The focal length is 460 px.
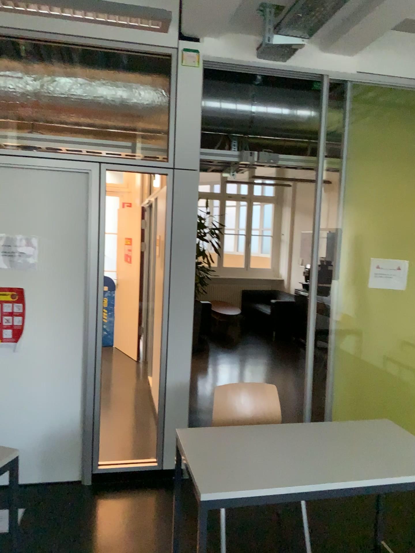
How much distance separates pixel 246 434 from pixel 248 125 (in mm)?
2354

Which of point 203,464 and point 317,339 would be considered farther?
point 317,339

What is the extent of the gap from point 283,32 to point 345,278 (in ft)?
5.76

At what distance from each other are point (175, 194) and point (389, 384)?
7.29 feet

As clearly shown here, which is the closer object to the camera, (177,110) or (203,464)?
(203,464)

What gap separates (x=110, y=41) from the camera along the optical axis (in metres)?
2.86

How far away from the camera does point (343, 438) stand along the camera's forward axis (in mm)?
2273

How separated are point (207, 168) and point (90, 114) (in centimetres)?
135

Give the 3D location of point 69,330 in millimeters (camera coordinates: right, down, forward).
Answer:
(-912, 399, 3053)

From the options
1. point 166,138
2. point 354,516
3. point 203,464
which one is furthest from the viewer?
point 166,138

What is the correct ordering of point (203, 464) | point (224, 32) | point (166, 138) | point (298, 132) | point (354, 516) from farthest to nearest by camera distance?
point (298, 132)
point (166, 138)
point (224, 32)
point (354, 516)
point (203, 464)

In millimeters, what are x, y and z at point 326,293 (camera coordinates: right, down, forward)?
(895, 175, 3439)

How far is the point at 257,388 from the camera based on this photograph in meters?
2.79

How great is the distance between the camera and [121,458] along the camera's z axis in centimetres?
340

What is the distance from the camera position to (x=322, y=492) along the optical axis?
1.82m

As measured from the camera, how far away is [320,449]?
2133 millimetres

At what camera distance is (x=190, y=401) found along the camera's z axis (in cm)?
402

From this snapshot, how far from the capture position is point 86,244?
9.89 feet

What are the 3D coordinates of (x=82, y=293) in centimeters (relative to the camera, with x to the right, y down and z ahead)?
(-82, 15, 304)

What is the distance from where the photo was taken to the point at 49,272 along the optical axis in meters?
3.01

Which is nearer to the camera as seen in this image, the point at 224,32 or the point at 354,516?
the point at 354,516

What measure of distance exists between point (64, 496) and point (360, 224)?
9.20ft

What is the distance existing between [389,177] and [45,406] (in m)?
2.96
